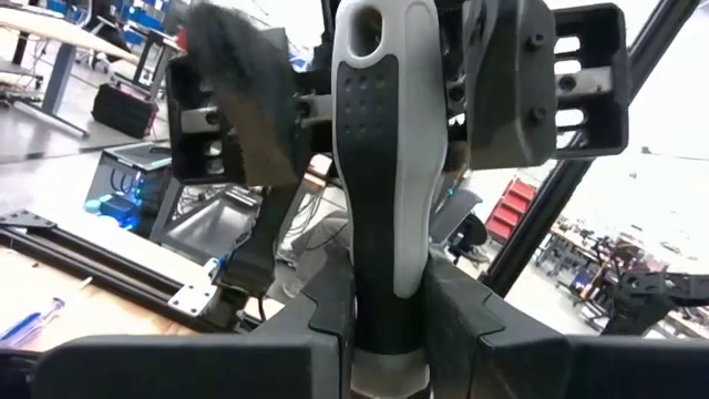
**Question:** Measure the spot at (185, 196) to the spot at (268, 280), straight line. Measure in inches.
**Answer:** 70.4

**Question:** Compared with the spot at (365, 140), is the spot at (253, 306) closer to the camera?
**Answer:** no

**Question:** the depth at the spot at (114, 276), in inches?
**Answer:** 22.6

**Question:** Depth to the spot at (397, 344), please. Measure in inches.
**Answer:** 3.7

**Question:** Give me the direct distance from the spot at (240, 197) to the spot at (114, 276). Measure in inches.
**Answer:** 87.5

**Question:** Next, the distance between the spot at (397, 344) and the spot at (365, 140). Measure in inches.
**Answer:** 2.1

